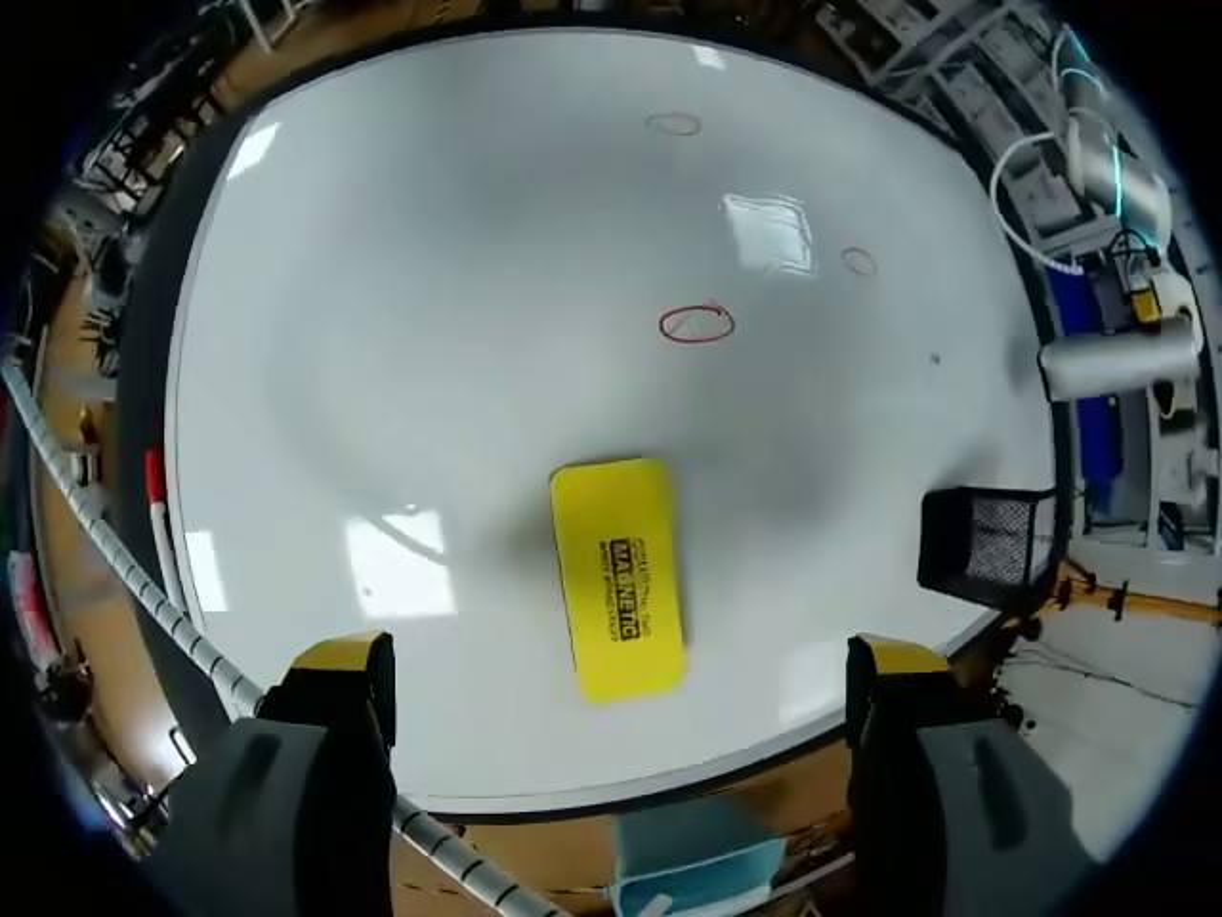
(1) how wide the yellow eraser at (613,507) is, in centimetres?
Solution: Approximately 4.8 centimetres.
